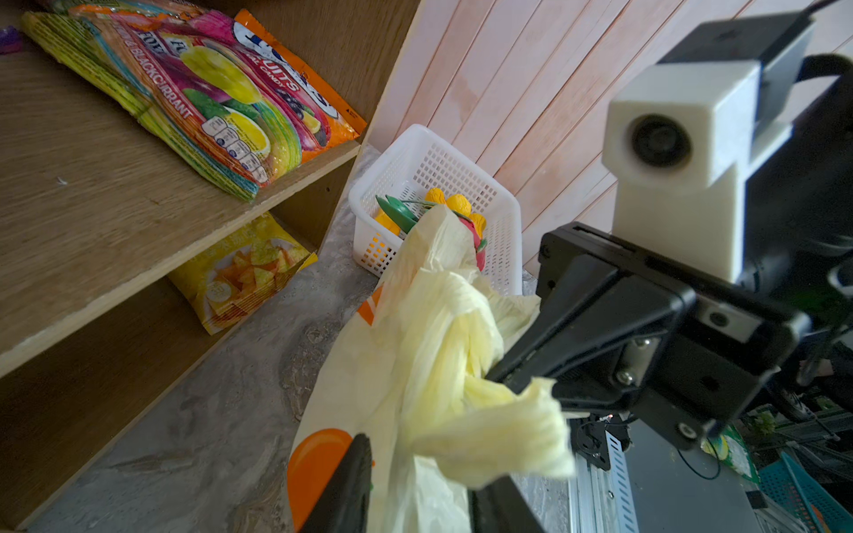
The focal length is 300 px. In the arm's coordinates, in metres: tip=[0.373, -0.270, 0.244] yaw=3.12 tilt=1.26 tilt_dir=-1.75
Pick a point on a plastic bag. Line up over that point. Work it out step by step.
Plastic bag: pixel (472, 448)
Spot straight below the gripper: (407, 452)
Offset right in the image ≈ 0.003 m
Offset up in the image ≈ -0.006 m
Image right, in the arm's axes = (cos(yaw), sin(yaw)) = (cos(3.12), sin(3.12)) = (-1.000, 0.022)
Image up, in the arm's axes = (-sin(yaw), cos(yaw)) = (-0.022, -1.000)
Move = offset right * image right + offset up * image up = 0.003 * (-1.000, 0.022) + (-0.006) * (-0.022, -1.000) = (-0.003, 0.006) m
Goal = tip + move = (0.373, -0.270) + (-0.003, 0.006) = (0.370, -0.264) m
Distance to move = sqrt((-0.003)^2 + 0.006^2) = 0.007 m
Lined up before the move (within 0.02 m)? 0.007 < 0.02, so yes
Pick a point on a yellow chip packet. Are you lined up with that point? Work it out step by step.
Yellow chip packet: pixel (247, 267)
Spot straight below the gripper: (407, 452)
Offset right in the image ≈ -0.103 m
Offset up in the image ≈ 0.190 m
Image right, in the arm's axes = (cos(yaw), sin(yaw)) = (cos(3.12), sin(3.12)) = (-1.000, 0.022)
Image up, in the arm's axes = (-sin(yaw), cos(yaw)) = (-0.022, -1.000)
Move = offset right * image right + offset up * image up = -0.103 * (-1.000, 0.022) + 0.190 * (-0.022, -1.000) = (0.099, -0.192) m
Goal = tip + move = (0.373, -0.270) + (0.099, -0.192) = (0.472, -0.462) m
Distance to move = sqrt(0.099^2 + (-0.192)^2) = 0.216 m
Lined up (within 0.02 m)? 0.216 >= 0.02, so no
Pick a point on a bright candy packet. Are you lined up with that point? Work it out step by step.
Bright candy packet: pixel (202, 82)
Spot straight below the gripper: (407, 452)
Offset right in the image ≈ -0.135 m
Offset up in the image ≈ 0.172 m
Image right, in the arm's axes = (cos(yaw), sin(yaw)) = (cos(3.12), sin(3.12)) = (-1.000, 0.022)
Image up, in the arm's axes = (-sin(yaw), cos(yaw)) = (-0.022, -1.000)
Move = offset right * image right + offset up * image up = -0.135 * (-1.000, 0.022) + 0.172 * (-0.022, -1.000) = (0.131, -0.175) m
Goal = tip + move = (0.373, -0.270) + (0.131, -0.175) = (0.504, -0.445) m
Distance to move = sqrt(0.131^2 + (-0.175)^2) = 0.219 m
Lined up (within 0.02 m)? 0.219 >= 0.02, so no
